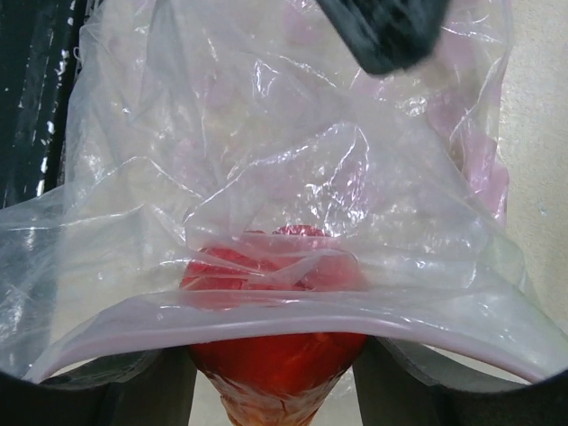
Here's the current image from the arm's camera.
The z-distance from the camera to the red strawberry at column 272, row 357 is 10 centimeters.
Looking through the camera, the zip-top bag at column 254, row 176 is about 20 centimeters away.
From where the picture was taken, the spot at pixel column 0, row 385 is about 4 centimeters away.
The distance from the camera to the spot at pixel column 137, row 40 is 21 centimeters.
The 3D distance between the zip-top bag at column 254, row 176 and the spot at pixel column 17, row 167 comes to 13 centimeters.
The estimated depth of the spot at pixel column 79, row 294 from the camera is 20 centimeters.
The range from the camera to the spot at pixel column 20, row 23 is 21 centimeters.
